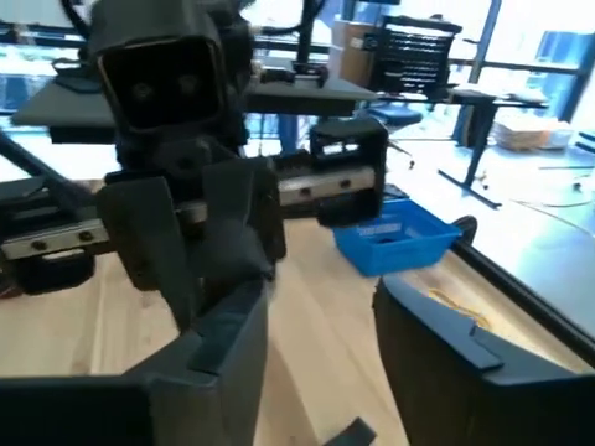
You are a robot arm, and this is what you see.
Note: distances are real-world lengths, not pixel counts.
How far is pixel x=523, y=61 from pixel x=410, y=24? 8.8 ft
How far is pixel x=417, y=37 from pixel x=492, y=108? 3.7 ft
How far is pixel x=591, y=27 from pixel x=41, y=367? 17.6 ft
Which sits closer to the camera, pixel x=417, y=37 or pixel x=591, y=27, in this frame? Pixel x=417, y=37
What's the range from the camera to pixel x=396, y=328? 0.3 ft
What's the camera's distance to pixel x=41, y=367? 1.1 ft
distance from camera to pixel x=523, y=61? 13.6 ft
